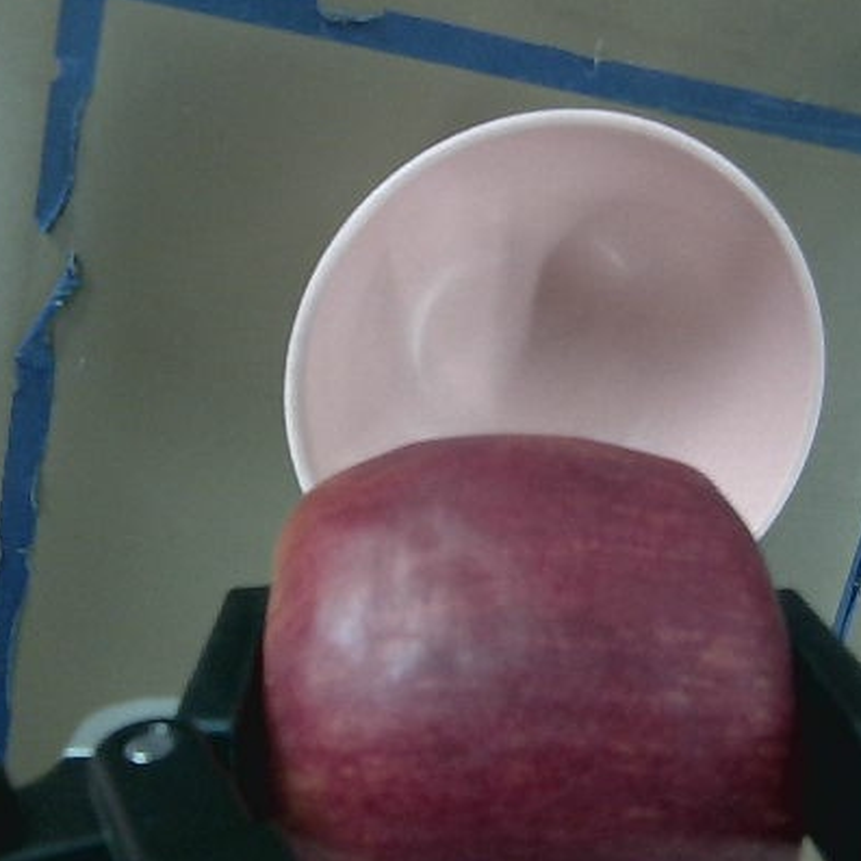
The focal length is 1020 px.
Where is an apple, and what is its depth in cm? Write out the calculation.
Pixel: (530, 658)
Endpoints: (265, 676), (790, 676)
Span in the image = 790 - 265 = 525 px
Physical span ≈ 6.5 cm
Distance = focal length × physical span / span in the image = 1020 × 6.5 / 525 = 12.6 cm
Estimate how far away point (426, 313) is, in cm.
26.7
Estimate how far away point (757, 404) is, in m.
0.243
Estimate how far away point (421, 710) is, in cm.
11.8
